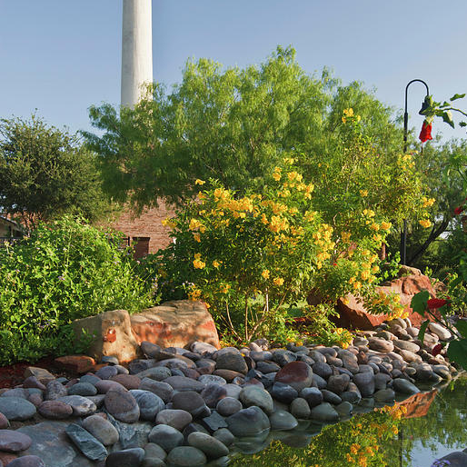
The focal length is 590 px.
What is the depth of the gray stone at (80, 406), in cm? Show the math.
Edges: (60, 399), (91, 399)
Actual size ≈ 23.5 cm
Size in the image = 91 − 60 = 31 px
Distance from the camera = focal length × actual size ÷ size in the image = 590 × 23.5 ÷ 31 = 447.3 cm
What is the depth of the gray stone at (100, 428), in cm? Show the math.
Edges: (87, 416), (118, 443)
Actual size ≈ 29.3 cm
Size in the image = √((118 − 87)² + (443 − 416)²) = 41 px
Distance from the camera = focal length × actual size ÷ size in the image = 590 × 29.3 ÷ 41 = 421.6 cm
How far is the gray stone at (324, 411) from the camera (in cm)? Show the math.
Edges: (310, 416), (339, 416)
Actual size ≈ 27.5 cm
Size in the image = 339 − 310 = 29 px
Distance from the camera = focal length × actual size ÷ size in the image = 590 × 27.5 ÷ 29 = 559.5 cm
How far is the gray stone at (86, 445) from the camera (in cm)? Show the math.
Edges: (67, 426), (104, 460)
Actual size ≈ 35.4 cm
Size in the image = √((104 − 67)² + (460 − 426)²) = 50 px
Distance from the camera = focal length × actual size ÷ size in the image = 590 × 35.4 ÷ 50 = 417.7 cm
